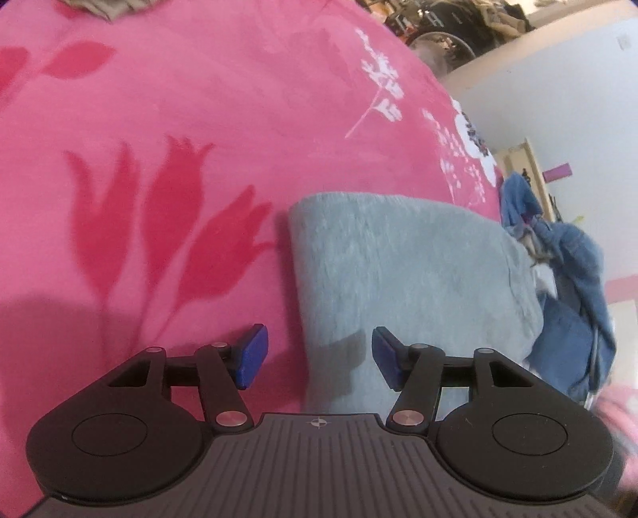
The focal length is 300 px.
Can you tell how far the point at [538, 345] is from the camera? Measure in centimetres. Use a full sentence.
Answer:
From the lens, the point at [538, 345] is about 44.8 cm away.
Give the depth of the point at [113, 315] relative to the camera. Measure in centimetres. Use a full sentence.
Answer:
The camera sees the point at [113, 315] at a depth of 11.5 cm.
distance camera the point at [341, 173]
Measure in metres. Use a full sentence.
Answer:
The z-distance from the camera to the point at [341, 173] is 0.240 m.
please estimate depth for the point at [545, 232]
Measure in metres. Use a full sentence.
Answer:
From the viewpoint of this photo, the point at [545, 232] is 0.485 m away.
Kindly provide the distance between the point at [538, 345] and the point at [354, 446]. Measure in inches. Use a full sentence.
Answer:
As the crow flies, the point at [538, 345] to the point at [354, 446] is 23.0 in.
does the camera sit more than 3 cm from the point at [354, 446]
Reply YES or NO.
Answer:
YES
